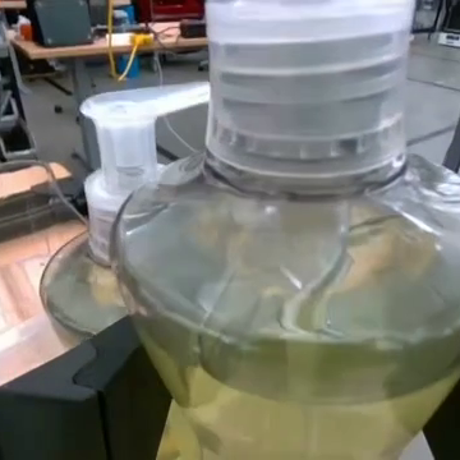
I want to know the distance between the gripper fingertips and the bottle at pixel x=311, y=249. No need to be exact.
Roughly 2 in.

